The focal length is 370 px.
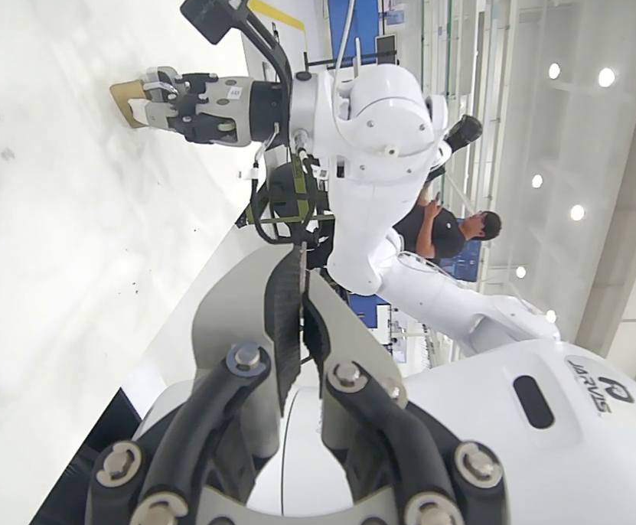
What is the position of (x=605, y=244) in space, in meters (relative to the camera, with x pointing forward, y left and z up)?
(4.659, -3.704, 0.235)

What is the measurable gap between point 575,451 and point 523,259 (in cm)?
637.0

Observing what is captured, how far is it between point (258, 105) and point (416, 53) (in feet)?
20.33

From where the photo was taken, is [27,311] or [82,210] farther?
[82,210]

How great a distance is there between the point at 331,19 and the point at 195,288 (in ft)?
18.36

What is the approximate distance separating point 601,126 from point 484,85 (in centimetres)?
166.8

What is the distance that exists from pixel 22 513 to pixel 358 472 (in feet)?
0.96

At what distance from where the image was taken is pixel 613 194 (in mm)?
4381

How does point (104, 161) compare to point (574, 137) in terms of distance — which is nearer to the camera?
point (104, 161)

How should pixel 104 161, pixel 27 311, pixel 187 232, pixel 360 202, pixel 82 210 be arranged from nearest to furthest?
pixel 27 311 < pixel 82 210 < pixel 104 161 < pixel 360 202 < pixel 187 232

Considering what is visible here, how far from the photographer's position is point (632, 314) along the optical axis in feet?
14.64

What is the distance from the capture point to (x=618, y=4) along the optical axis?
3962 mm

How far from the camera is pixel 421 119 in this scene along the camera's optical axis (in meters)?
0.32

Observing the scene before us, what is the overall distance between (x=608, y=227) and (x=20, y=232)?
5.76 meters

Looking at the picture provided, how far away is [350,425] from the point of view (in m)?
0.08

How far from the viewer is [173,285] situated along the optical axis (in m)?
0.45

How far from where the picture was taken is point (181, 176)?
0.48 metres

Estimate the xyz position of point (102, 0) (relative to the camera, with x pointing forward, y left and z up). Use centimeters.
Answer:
(33.8, 20.5, 25.1)

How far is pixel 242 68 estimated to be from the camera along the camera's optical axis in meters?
0.70

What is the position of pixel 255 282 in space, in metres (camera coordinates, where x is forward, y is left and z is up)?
(0.110, 0.019, -0.006)

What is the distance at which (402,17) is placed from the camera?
17.406ft

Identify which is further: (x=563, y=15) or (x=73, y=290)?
(x=563, y=15)

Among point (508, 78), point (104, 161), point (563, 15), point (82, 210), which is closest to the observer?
point (82, 210)
